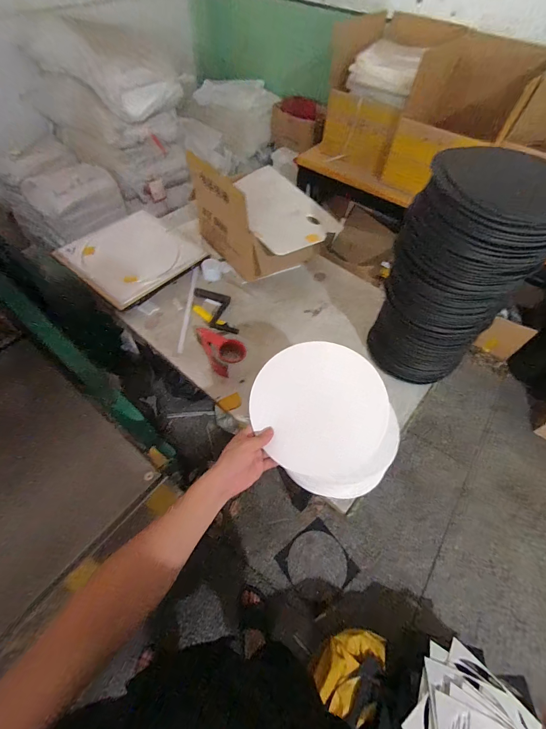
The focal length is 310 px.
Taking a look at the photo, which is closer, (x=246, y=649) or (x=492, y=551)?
(x=246, y=649)

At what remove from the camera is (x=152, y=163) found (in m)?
1.67

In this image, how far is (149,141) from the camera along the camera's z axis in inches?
63.23

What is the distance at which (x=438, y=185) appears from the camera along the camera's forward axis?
577 mm

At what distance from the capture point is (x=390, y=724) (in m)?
0.81

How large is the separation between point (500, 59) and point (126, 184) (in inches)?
72.32

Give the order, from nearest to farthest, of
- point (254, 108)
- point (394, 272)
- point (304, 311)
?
point (394, 272), point (304, 311), point (254, 108)

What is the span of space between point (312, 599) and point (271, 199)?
1491mm

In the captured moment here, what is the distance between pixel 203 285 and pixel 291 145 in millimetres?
1594

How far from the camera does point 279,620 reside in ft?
3.84

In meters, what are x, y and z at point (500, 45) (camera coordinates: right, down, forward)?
(0.979, -1.369, 1.343)

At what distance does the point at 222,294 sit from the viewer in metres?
1.03

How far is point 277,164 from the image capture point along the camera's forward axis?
6.832ft

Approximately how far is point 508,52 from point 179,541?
216.9 centimetres

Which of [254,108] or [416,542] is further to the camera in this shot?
[254,108]

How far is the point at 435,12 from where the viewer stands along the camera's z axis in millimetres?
1502

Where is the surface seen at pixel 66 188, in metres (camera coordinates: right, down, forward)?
(-0.963, -0.822, 1.458)

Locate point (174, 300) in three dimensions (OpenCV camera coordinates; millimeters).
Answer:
(-325, -212, 1032)

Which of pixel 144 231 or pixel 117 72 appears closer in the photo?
pixel 144 231

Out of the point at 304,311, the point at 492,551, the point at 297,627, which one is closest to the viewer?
the point at 304,311

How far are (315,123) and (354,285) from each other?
158.2 cm

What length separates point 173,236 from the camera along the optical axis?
3.634 ft

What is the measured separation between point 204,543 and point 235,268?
1.09 metres
